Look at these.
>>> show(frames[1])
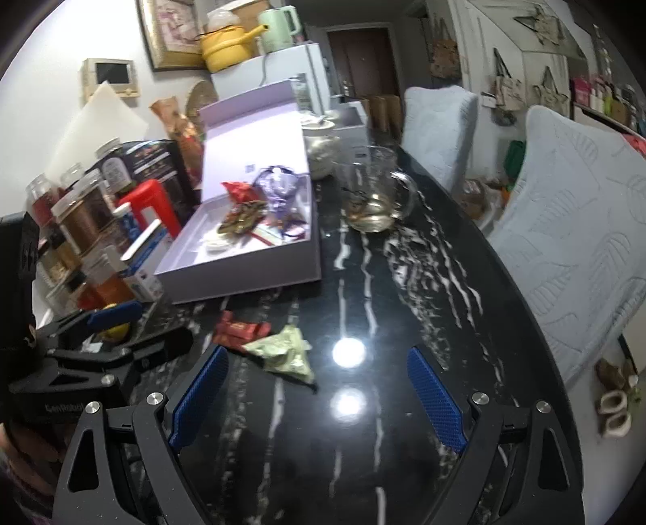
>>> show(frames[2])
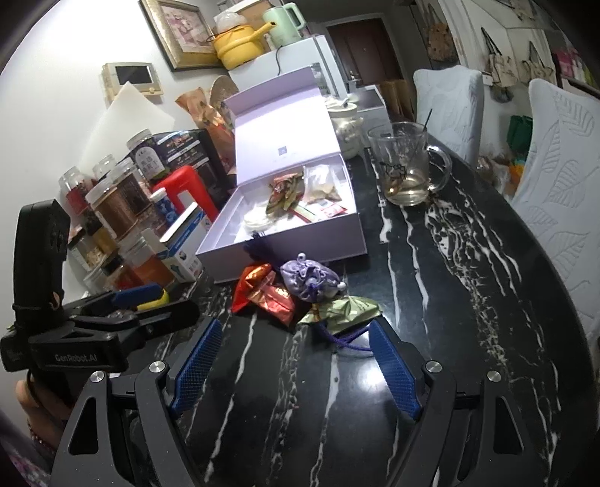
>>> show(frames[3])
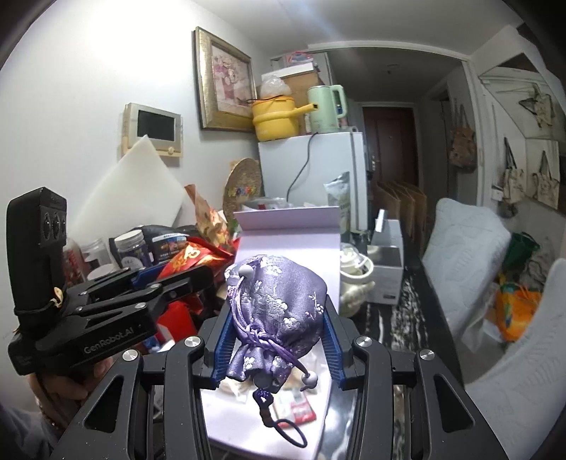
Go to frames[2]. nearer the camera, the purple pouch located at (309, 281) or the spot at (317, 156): the purple pouch located at (309, 281)
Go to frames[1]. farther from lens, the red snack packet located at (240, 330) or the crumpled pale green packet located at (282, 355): the red snack packet
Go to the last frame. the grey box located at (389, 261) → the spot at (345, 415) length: 0.329 m
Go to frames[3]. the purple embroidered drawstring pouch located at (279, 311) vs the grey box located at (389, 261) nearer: the purple embroidered drawstring pouch
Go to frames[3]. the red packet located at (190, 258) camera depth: 0.168 m
